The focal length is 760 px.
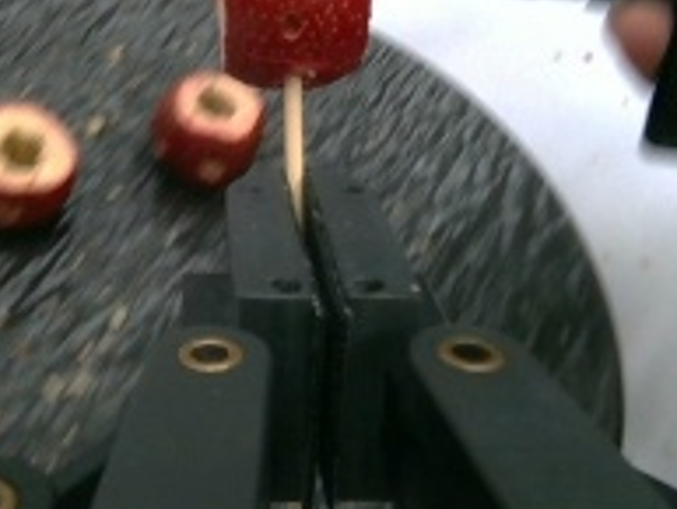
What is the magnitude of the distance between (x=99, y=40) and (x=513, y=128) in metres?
0.149

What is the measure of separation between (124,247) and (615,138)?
19.4cm

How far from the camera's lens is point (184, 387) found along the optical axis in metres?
0.067

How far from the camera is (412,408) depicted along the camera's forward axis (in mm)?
73

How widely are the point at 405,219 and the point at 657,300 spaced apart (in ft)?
0.280

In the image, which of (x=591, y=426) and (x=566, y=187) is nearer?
(x=591, y=426)

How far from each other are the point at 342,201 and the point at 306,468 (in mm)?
33

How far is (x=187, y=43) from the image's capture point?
9.17 inches

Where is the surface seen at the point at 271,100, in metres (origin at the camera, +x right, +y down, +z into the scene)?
(-0.021, -0.048, 0.234)

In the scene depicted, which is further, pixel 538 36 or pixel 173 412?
pixel 538 36

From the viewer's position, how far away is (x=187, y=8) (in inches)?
9.35

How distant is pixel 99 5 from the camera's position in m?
0.225

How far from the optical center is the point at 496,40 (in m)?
0.316

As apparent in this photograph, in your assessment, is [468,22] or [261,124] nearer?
[261,124]

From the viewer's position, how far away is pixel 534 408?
6.7 centimetres

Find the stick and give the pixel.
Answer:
[289,142]

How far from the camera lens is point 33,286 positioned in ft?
0.562

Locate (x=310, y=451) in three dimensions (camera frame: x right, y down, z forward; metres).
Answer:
(-0.003, 0.021, 0.084)
